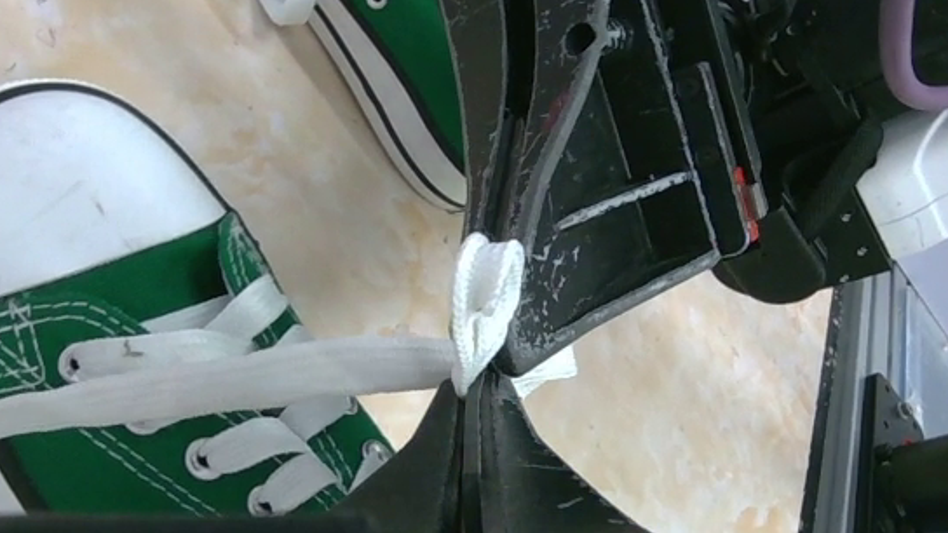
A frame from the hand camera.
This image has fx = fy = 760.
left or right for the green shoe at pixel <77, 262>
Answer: Left.
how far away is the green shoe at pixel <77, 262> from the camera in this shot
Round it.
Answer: 17 cm.
